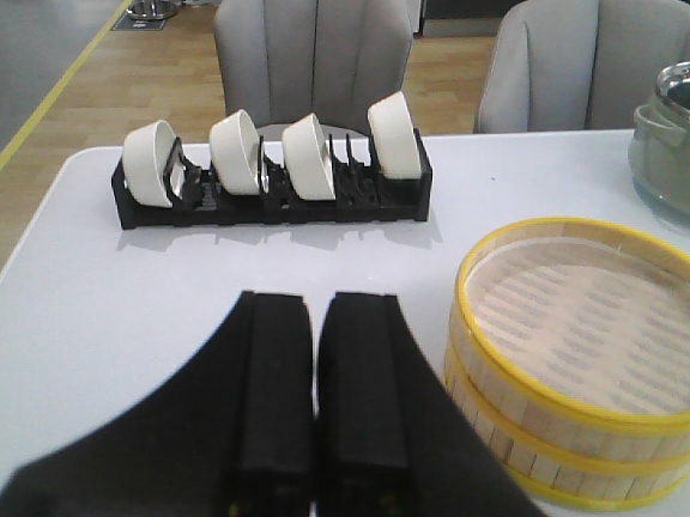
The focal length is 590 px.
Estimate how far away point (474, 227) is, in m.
0.762
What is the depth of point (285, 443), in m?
0.075
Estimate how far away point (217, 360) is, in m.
0.090
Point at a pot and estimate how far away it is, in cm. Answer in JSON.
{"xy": [664, 152], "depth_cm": 75.0}
